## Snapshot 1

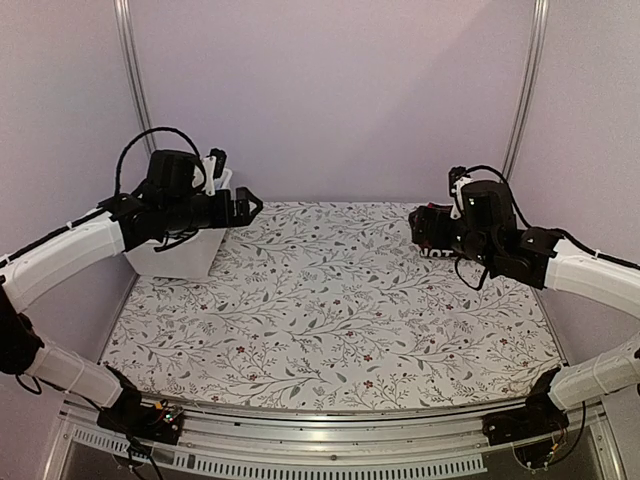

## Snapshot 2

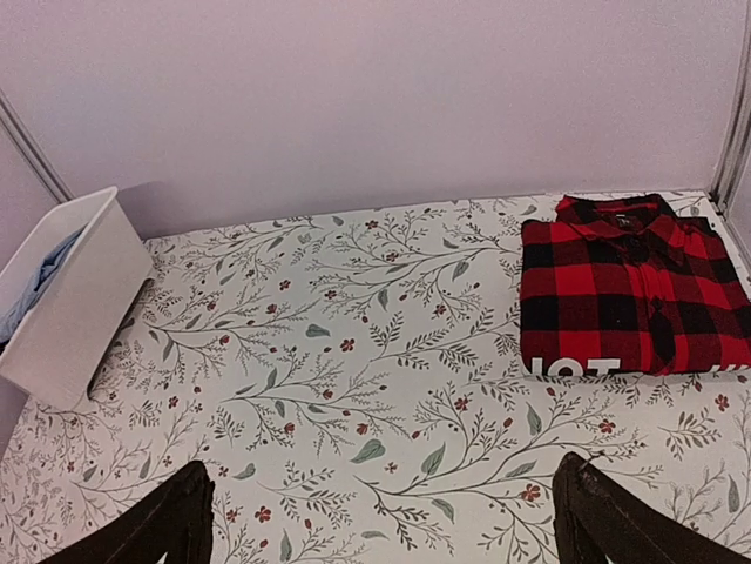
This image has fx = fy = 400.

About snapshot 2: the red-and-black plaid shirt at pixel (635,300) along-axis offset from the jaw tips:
9 inches
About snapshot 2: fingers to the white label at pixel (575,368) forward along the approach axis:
8 inches
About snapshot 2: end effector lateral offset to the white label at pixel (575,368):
Right by 7 inches
